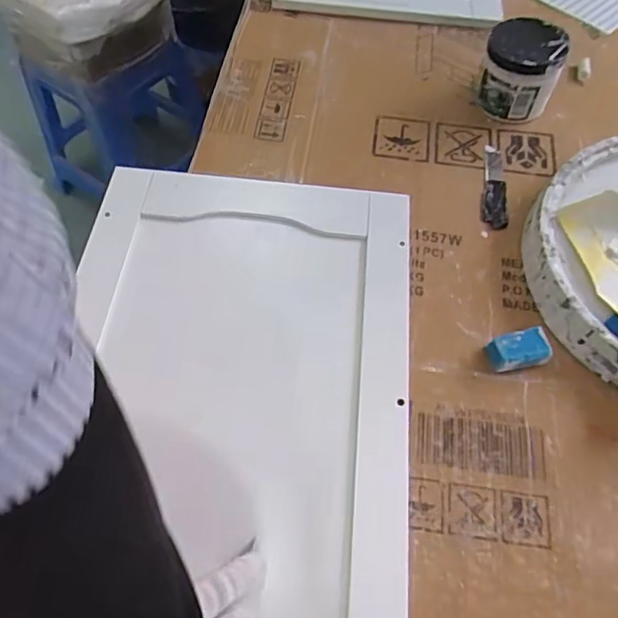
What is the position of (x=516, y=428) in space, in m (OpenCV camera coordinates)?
(0.166, 0.095, 0.446)

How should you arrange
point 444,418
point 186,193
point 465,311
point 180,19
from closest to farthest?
point 444,418 → point 465,311 → point 186,193 → point 180,19

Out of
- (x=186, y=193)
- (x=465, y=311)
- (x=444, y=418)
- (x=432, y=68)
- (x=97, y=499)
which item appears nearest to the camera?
(x=97, y=499)

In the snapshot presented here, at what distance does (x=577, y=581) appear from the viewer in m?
0.393

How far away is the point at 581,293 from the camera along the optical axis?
47.1 centimetres

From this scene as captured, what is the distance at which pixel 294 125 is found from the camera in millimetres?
605

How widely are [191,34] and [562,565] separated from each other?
4.505 ft

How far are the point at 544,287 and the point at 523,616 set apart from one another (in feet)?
0.843

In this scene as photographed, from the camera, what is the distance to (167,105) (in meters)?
1.530

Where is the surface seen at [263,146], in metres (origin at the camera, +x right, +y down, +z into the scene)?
(-0.049, -0.173, 0.597)

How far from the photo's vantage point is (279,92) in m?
0.631

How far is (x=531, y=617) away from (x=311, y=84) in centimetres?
55.6

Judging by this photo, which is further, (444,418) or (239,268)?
(239,268)

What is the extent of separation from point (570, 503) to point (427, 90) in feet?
1.458

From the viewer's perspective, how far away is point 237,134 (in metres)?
0.610

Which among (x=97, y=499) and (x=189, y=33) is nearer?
(x=97, y=499)

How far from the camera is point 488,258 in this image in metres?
0.522

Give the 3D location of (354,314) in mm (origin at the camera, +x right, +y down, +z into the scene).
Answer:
(41, 5, 494)

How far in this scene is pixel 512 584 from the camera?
392mm

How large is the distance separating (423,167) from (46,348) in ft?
1.580

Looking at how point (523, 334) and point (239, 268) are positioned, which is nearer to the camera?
point (523, 334)

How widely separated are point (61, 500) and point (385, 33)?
0.632 m

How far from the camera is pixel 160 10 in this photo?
1.072 m
